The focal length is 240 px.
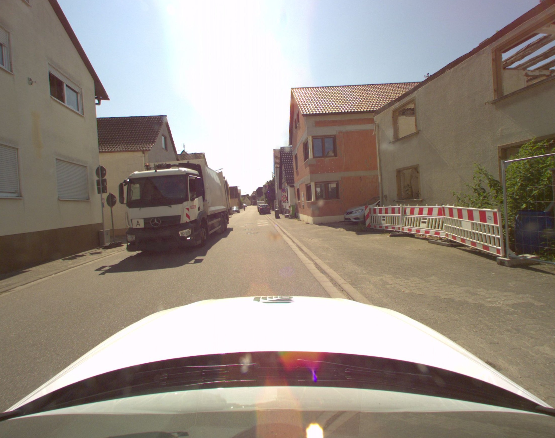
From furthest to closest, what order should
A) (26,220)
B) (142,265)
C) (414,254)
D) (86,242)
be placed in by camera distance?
(86,242)
(26,220)
(142,265)
(414,254)

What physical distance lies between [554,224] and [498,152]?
3231 millimetres

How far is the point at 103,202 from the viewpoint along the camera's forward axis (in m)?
11.0

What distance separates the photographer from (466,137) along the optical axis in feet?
23.9

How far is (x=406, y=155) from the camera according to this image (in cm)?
990

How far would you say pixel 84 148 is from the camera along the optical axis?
10.3 metres

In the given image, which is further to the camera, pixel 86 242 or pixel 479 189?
pixel 86 242

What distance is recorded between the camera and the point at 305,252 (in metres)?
7.68

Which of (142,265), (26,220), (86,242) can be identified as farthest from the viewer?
(86,242)

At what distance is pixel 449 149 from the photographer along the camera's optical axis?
26.1 ft

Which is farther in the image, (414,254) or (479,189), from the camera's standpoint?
(479,189)

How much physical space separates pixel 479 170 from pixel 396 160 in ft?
15.6

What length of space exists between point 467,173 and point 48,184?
13.8 metres

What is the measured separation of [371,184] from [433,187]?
7.42m

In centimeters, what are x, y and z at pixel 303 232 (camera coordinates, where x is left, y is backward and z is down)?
(-128, -1217, 66)

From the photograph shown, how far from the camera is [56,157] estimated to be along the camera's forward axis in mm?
8611

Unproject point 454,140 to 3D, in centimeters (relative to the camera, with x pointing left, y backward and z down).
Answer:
(-558, -771, -245)

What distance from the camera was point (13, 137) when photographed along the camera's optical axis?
270 inches

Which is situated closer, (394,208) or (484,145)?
(484,145)

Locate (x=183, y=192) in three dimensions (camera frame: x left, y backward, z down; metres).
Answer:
(3.74, -9.42, -1.03)

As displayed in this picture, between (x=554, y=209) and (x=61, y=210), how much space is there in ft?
44.3

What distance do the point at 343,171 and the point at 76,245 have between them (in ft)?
47.4

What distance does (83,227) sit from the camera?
10.2m
